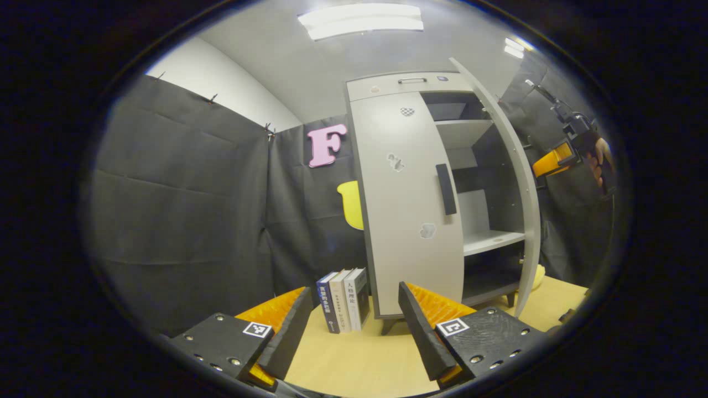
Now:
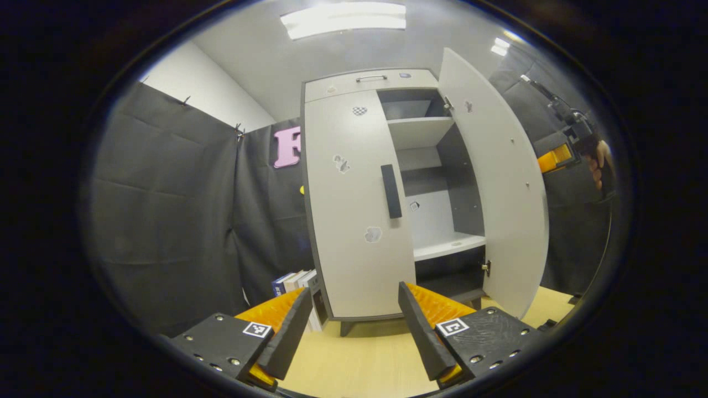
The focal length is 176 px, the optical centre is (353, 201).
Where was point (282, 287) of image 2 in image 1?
[327, 286]
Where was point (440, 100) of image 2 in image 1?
[476, 103]
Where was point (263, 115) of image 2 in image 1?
[289, 115]
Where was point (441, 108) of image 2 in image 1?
[478, 111]
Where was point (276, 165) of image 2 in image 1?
[312, 164]
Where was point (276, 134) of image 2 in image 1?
[310, 133]
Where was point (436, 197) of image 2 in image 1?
[473, 196]
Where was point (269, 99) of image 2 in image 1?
[294, 100]
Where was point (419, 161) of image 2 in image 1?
[458, 161]
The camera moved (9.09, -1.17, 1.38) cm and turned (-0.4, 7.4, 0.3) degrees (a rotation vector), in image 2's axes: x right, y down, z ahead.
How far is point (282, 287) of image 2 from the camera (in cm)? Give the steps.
In image 1: (327, 286)
Lens distortion: too large to triangulate
Depth ≈ 53.0 cm
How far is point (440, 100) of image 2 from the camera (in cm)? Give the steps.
In image 1: (476, 103)
Lens distortion: too large to triangulate
Depth ≈ 50.1 cm
